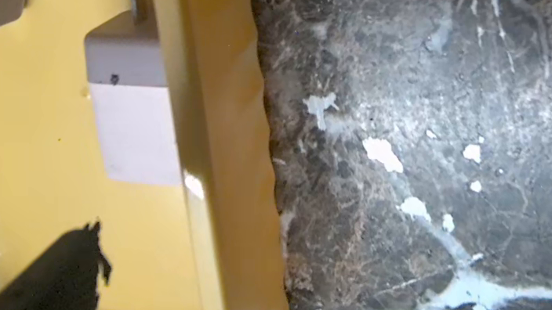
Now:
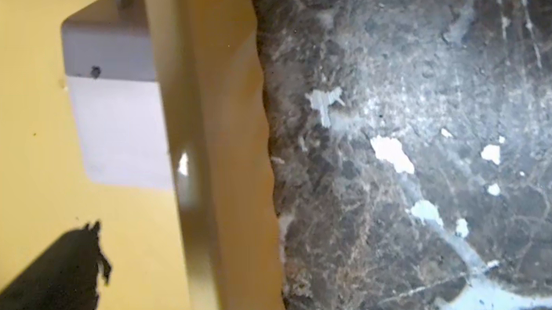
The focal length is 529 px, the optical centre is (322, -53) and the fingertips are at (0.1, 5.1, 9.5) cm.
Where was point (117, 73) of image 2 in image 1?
[133, 80]
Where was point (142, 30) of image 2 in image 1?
[153, 40]
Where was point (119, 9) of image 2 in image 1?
[135, 23]
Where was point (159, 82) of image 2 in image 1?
[168, 87]
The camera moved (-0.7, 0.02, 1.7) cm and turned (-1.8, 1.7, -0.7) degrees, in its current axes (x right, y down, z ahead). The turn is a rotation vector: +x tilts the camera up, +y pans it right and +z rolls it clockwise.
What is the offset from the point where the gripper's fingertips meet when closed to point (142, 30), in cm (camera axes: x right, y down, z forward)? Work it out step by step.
In image 1: (153, 40)
Lens distortion: small
Without the rotation = (153, 40) rotated by (1.8, -1.7, 0.7) degrees = (135, 22)
Disparity in y = 22 − 30 = -8 px, too small to triangulate
Depth ≈ 13.4 cm
Right of the camera = (x − centre x) × depth ÷ focal length = (142 − 322) × 13.4 ÷ 529 = -4.6 cm
Down from the camera = (y − centre y) × depth ÷ focal length = (30 − (-53)) × 13.4 ÷ 529 = 2.1 cm
Offset = (right, down, depth) − fingertips = (-4.6, 2.1, 13.4) − (0.1, 5.1, 9.5) = (-4.7, -3.0, 3.9) cm
Would the fingertips close on that exact spot? no
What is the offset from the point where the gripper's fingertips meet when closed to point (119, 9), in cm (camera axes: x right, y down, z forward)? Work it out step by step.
In image 1: (135, 23)
Lens distortion: small
Without the rotation = (135, 23) rotated by (1.8, -1.7, 0.7) degrees = (117, 4)
Disparity in y = 4 − 9 = -5 px, too small to triangulate
Depth ≈ 14.4 cm
Right of the camera = (x − centre x) × depth ÷ focal length = (119 − 322) × 14.4 ÷ 529 = -5.5 cm
Down from the camera = (y − centre y) × depth ÷ focal length = (9 − (-53)) × 14.4 ÷ 529 = 1.7 cm
Offset = (right, down, depth) − fingertips = (-5.5, 1.7, 14.4) − (0.1, 5.1, 9.5) = (-5.6, -3.4, 4.9) cm
Would the fingertips close on that exact spot? no
